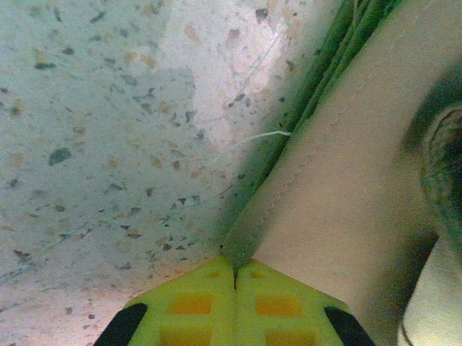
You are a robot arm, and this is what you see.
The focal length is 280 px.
> left/right + up/down from the tool axis to the khaki skirt located at (346, 180)
(in mm)
36 mm to the right, 30 mm up
> how far do the fingers have to go forward to get to the khaki skirt located at (346, 180)
(in mm)
12 mm
